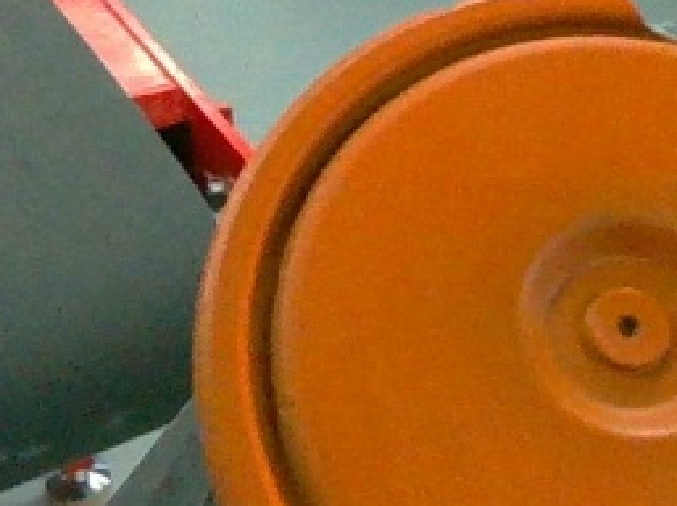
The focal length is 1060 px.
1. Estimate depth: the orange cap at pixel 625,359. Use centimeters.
6.6 cm.
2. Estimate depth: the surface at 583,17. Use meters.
0.066 m.
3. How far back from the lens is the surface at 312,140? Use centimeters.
6.7 cm.
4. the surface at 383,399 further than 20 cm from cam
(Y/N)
N.
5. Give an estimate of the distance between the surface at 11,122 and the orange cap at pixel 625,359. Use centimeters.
53.8 cm.
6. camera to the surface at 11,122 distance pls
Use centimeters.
56.3 cm.
